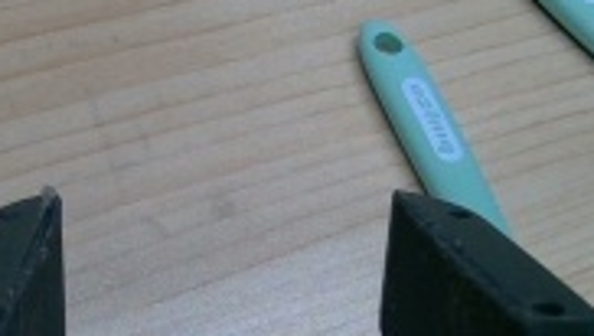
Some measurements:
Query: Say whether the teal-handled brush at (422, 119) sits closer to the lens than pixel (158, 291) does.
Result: no
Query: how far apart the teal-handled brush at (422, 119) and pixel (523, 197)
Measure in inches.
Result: ~1.2 inches
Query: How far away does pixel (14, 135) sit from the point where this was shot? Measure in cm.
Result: ~15.4 centimeters
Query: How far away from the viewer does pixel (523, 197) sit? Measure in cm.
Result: ~18.3 centimeters
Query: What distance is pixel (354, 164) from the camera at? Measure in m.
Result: ~0.174 meters
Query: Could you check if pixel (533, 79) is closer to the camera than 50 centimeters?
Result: yes
